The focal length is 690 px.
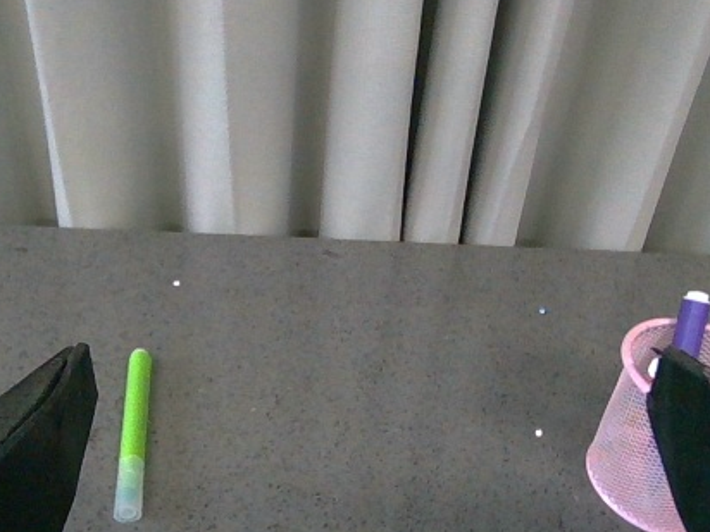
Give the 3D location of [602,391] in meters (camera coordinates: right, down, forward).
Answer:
(0.180, 0.091, 0.521)

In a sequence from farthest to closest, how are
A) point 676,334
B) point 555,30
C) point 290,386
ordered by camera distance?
point 555,30
point 290,386
point 676,334

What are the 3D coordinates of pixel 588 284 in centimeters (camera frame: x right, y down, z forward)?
(21.0, 1.6, 64.0)

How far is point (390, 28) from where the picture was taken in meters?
0.546

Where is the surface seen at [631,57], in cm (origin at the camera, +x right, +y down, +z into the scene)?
(23.8, -18.1, 60.2)

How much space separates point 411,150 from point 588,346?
0.747 feet

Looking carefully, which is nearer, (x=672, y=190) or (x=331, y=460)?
(x=331, y=460)

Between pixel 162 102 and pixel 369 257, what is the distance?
238 mm

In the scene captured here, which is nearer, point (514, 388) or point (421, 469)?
point (421, 469)

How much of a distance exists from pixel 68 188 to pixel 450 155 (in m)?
0.349

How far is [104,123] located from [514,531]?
0.458 m

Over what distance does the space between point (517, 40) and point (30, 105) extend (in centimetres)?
43.0

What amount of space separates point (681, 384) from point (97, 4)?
1.815 ft

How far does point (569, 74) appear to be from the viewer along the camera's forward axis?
615 mm

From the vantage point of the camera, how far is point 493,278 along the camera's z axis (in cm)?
63.3

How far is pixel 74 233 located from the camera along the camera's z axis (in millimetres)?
634

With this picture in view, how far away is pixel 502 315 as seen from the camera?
587 mm

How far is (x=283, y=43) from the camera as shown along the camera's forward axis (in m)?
0.564

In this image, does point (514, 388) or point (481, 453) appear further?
point (514, 388)

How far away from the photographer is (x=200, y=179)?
2.064 feet

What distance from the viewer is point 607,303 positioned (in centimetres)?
61.6

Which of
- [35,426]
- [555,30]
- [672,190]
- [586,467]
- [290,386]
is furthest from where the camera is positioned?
[672,190]

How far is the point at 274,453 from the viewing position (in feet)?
1.446
